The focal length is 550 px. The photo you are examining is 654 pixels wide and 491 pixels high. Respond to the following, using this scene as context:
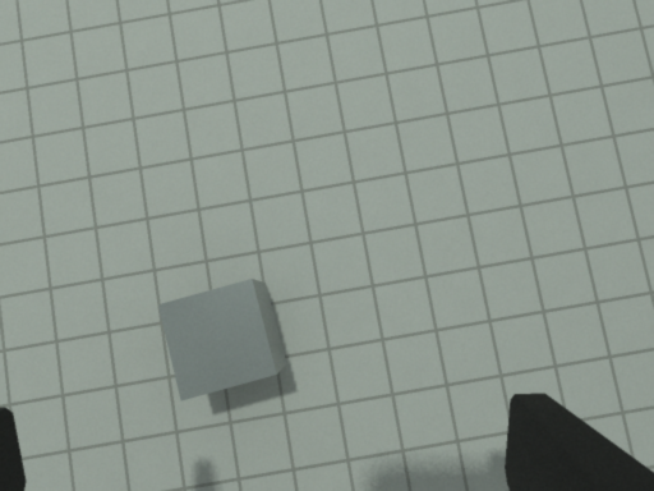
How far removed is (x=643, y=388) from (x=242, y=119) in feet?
0.567

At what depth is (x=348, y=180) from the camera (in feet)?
0.663

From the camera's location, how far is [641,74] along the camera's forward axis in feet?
0.668

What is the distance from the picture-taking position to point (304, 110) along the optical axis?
20.5 centimetres

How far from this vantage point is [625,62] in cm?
20.4

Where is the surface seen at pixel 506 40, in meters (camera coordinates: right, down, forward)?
(0.068, -0.077, 0.206)

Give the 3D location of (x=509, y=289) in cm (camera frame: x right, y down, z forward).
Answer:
(6.5, 1.6, 19.6)

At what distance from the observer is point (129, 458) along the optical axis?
193mm

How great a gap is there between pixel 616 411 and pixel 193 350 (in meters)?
0.146

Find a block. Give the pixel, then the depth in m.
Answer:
[222, 338], 0.167 m

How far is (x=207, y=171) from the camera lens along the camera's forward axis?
0.669 ft

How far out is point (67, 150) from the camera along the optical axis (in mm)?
206

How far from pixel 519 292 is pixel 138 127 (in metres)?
0.153

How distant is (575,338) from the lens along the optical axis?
194 millimetres

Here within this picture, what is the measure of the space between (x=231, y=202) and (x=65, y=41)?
91 mm

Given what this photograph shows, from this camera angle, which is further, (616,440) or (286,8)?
(286,8)
